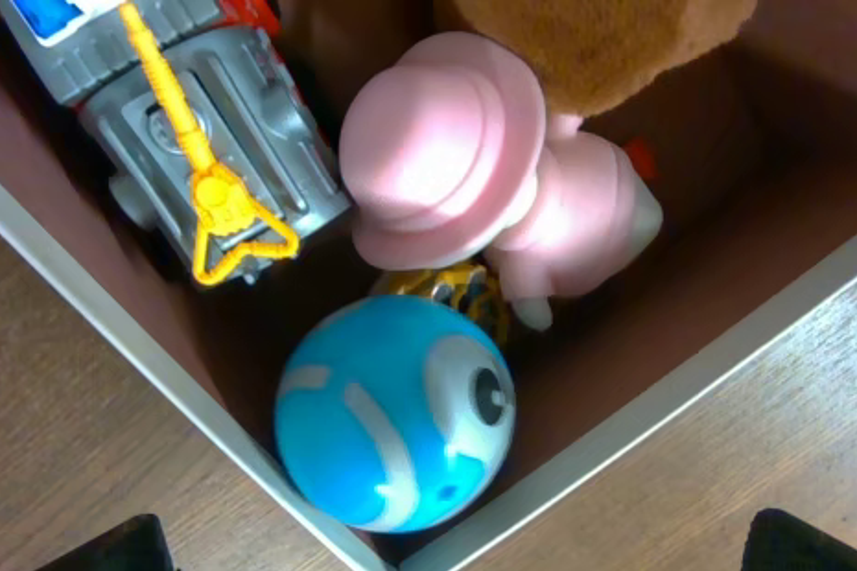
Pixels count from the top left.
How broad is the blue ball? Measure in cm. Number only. 5.7
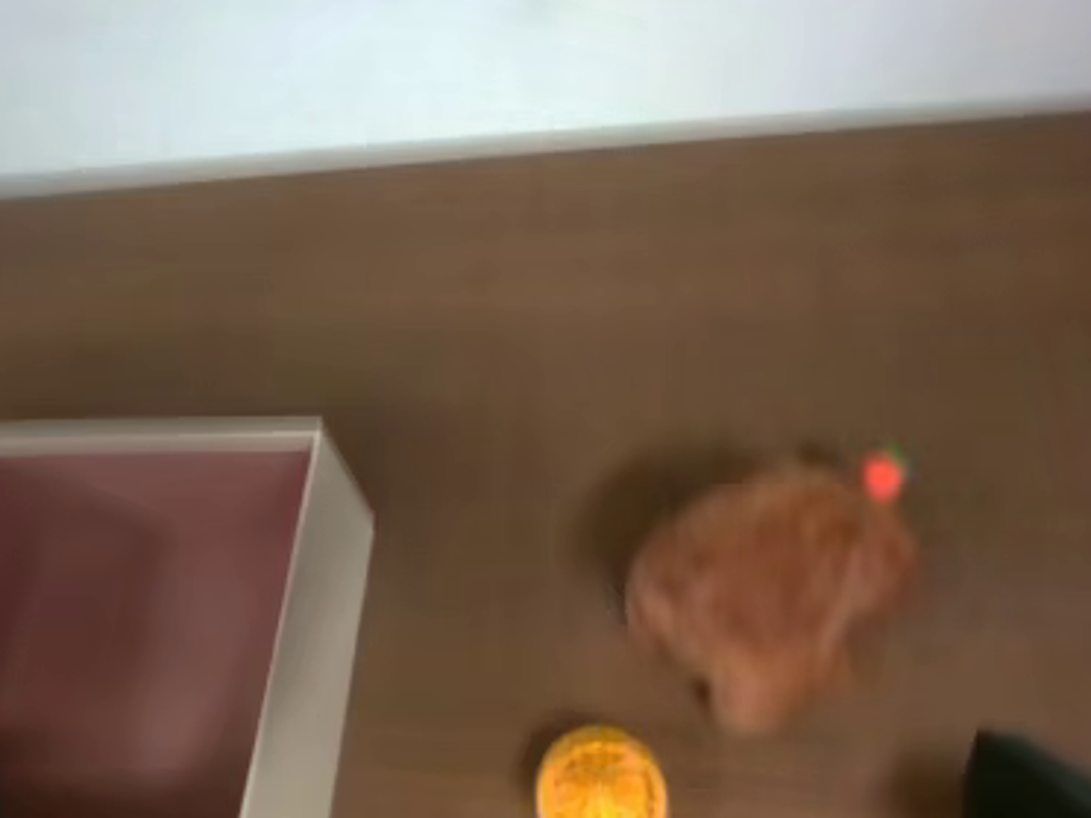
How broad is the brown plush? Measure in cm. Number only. 9.9
